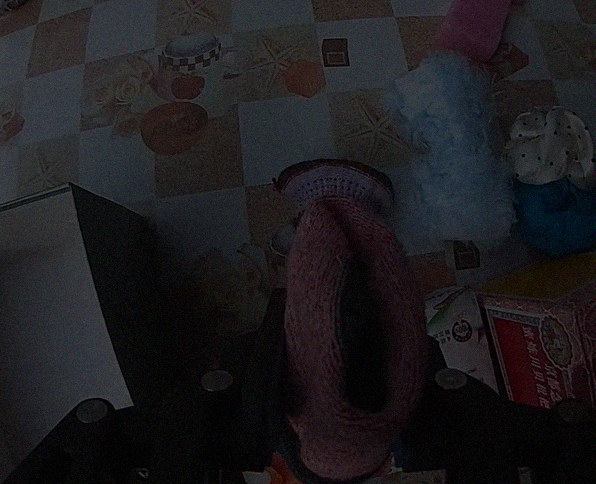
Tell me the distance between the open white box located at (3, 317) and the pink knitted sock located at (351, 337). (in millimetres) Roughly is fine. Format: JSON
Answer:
{"result_mm": 322}
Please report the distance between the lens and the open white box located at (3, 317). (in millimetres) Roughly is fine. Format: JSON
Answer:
{"result_mm": 276}
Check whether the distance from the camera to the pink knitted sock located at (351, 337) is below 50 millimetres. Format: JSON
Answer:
{"result": false}
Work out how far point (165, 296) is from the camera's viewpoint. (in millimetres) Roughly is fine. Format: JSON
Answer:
{"result_mm": 278}
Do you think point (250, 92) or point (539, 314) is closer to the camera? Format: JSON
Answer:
{"result": "point (539, 314)"}
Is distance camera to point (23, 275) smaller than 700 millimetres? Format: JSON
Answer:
{"result": true}
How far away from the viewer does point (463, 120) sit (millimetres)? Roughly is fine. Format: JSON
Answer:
{"result_mm": 241}
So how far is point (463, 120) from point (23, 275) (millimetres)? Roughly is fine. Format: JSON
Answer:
{"result_mm": 344}
